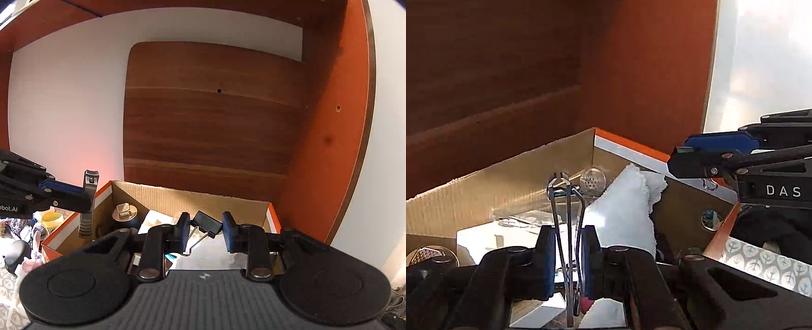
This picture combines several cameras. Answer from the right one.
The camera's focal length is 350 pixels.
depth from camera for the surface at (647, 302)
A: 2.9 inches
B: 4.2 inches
A
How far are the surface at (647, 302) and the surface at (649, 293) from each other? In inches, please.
0.2 inches
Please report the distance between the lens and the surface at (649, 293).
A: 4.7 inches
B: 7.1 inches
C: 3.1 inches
C
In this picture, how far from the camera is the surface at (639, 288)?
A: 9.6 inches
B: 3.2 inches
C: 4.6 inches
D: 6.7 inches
B
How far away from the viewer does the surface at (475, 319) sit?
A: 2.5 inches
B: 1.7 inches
A
